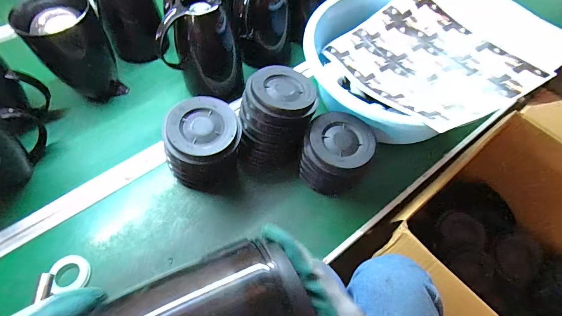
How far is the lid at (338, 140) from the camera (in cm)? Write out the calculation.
Edge pixels: (308, 140), (376, 140)
Actual size ≈ 11.2 cm
Size in pixels = 376 - 308 = 68 px
Focal length ≈ 320 px
Depth = focal length · actual size / size in pixels = 320 · 11.2 / 68 = 52.7 cm
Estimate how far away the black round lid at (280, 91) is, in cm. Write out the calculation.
Edge pixels: (243, 95), (318, 95)
Actual size ≈ 12.6 cm
Size in pixels = 318 - 243 = 75 px
Depth = focal length · actual size / size in pixels = 320 · 12.6 / 75 = 53.8 cm
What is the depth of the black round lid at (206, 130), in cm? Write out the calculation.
Edge pixels: (161, 130), (241, 130)
Actual size ≈ 12.8 cm
Size in pixels = 241 - 161 = 80 px
Depth = focal length · actual size / size in pixels = 320 · 12.8 / 80 = 51.2 cm
